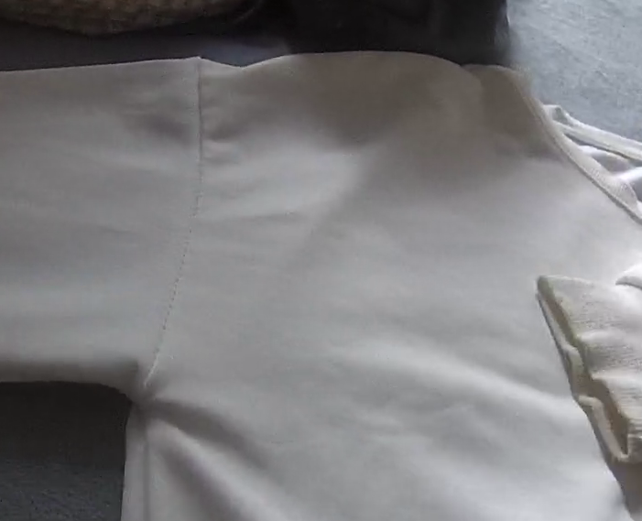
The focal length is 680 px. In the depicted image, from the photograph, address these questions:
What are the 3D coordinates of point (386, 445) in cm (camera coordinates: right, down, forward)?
(2.1, 5.8, 20.9)

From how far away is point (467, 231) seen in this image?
0.280 m

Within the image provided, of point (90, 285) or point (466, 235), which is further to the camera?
point (466, 235)

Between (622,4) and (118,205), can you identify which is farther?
(622,4)

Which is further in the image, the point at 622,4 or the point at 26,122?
the point at 622,4

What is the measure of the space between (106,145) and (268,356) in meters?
0.118

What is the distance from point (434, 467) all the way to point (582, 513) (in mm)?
56

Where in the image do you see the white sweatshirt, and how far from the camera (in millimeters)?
(347, 338), 228 millimeters

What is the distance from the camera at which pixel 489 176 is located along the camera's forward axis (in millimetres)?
307

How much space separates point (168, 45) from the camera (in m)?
0.337

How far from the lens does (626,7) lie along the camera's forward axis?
0.581 meters

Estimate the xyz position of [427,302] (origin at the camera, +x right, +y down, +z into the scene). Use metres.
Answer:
(0.039, 0.015, 0.250)

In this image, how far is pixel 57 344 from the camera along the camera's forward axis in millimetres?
197

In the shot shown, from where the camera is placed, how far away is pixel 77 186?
24.8 cm

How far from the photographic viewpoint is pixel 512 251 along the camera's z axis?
0.283 m

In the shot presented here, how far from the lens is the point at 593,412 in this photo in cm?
23.6

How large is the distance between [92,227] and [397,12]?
0.601 feet

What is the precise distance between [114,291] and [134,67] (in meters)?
0.134
